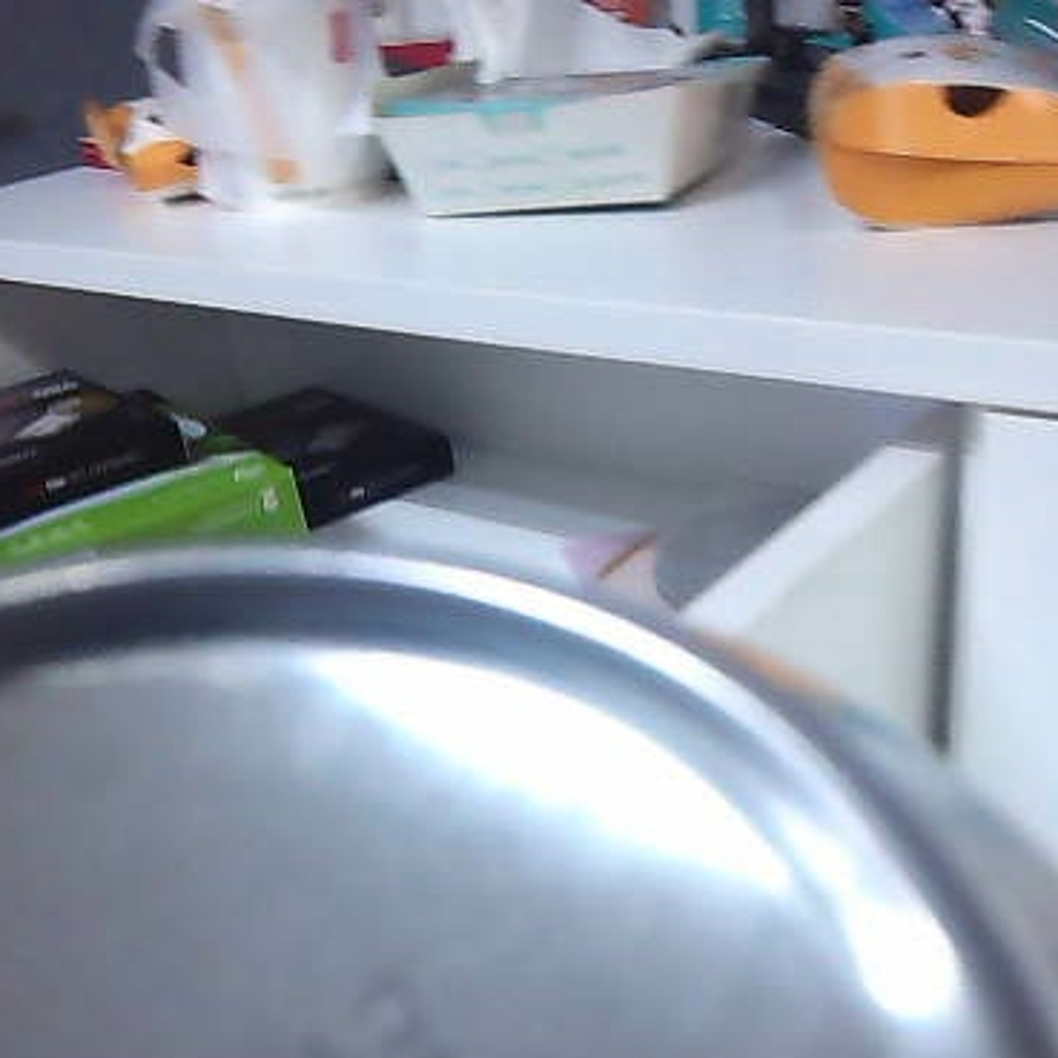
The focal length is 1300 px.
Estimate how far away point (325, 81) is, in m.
0.54
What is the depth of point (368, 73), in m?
0.55
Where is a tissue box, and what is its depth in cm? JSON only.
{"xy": [629, 136], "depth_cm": 48.1}
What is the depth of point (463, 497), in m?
0.66
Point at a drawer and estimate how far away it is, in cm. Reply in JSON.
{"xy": [586, 457], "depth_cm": 65.5}
